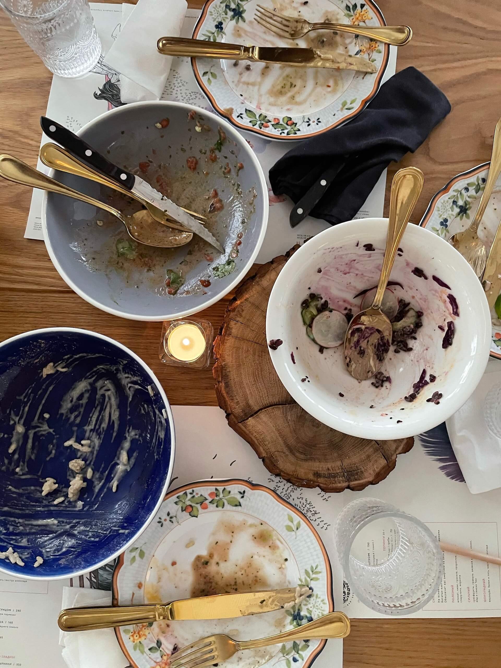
Prompt: Width across the grey ceramic bowl near (98, 242), please. Tell me briefly.
Response: 0.202 m

Prompt: wondering how long the gold spoon near (373, 317) is
Tell me briefly.
Response: Probably 0.201 m.

Prompt: In the actual world, the grey ceramic bowl near (98, 242) is how far from the gold spoon near (373, 317)? Answer in a sentence.
Response: That's roughly 0.267 m.

Prompt: Guess how far the wooden tree slice coaster is from the lens. Tell me briefly.
Response: Maybe 0.564 m.

